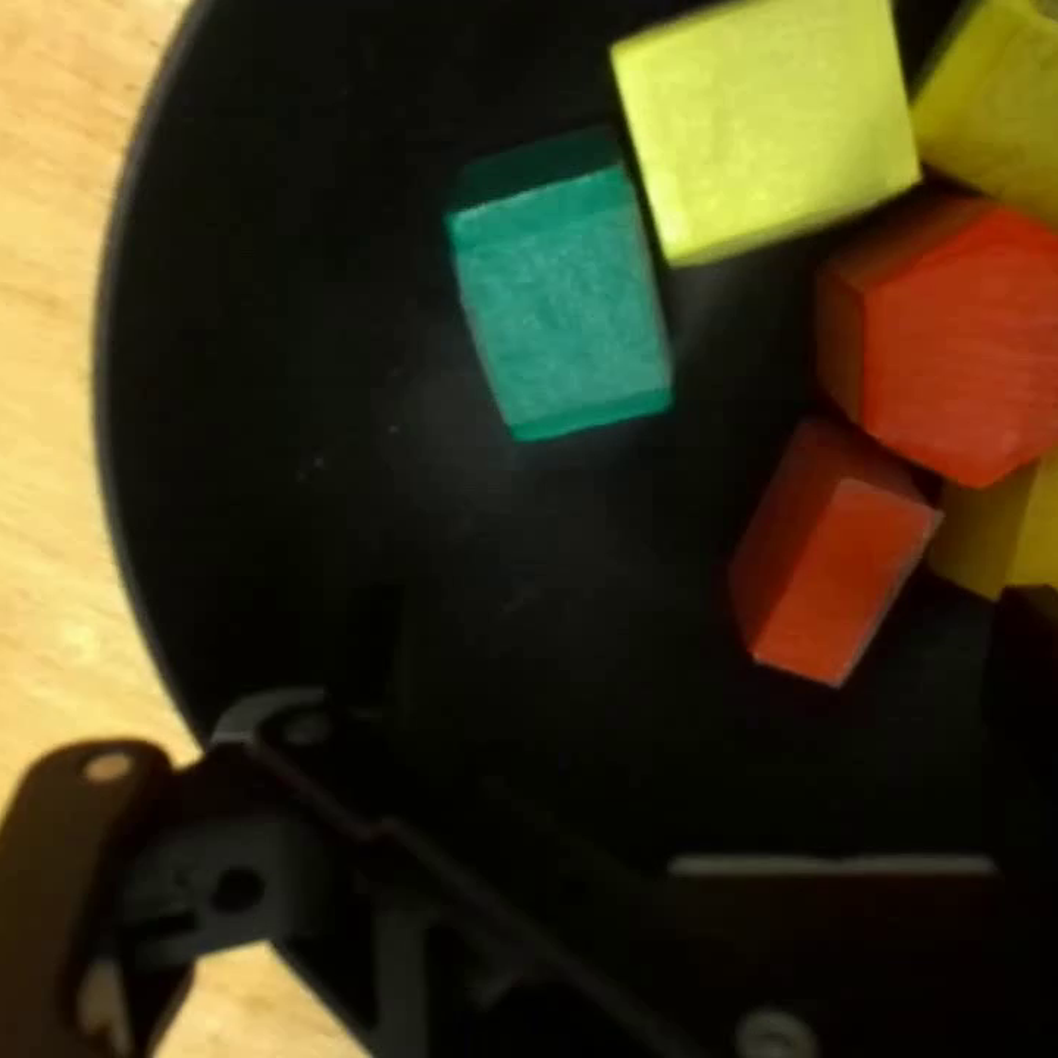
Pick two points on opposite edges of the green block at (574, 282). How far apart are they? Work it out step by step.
Actual span ~ 2.6 cm
Edge pixels: (462, 309), (650, 264)
Span in pixels = sqrt((650 - 462)**2 + (309 - 264)**2) = 193 px
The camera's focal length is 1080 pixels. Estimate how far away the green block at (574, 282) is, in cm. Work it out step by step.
Distance from the camera = focal length * actual span / span in pixels = 1080 * 2.6 / 193 = 14.5 cm
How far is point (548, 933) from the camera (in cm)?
7.9
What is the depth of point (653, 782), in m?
0.186
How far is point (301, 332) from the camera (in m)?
0.153
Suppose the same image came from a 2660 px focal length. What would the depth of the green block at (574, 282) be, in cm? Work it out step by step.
Distance from the camera = focal length * actual span / span in pixels = 2660 * 2.6 / 193 = 35.8 cm
